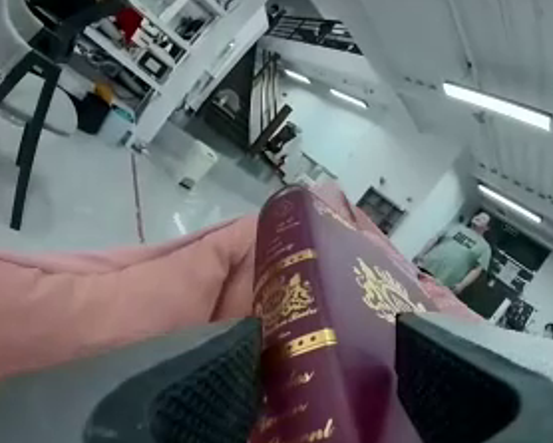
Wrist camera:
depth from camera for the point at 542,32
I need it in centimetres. 149
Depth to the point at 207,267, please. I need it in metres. 0.47
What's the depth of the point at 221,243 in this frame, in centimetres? 50
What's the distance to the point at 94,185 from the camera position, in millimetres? 1722
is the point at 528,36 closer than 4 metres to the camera yes
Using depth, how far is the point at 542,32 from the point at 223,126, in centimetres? 465
